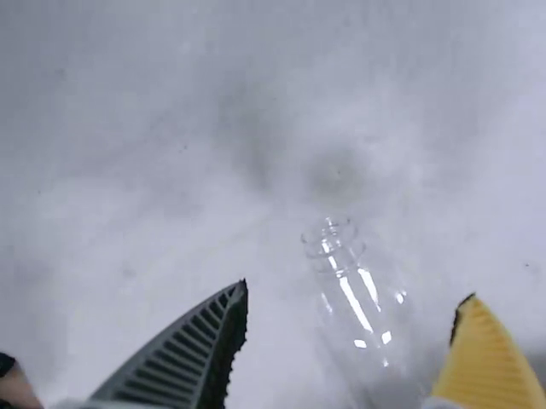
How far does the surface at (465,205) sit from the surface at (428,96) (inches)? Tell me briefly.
The distance is about 1.8 inches.

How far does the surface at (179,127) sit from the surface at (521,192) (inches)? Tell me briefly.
The distance is about 5.2 inches.

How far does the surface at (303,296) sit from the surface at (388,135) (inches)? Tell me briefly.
The distance is about 3.1 inches.

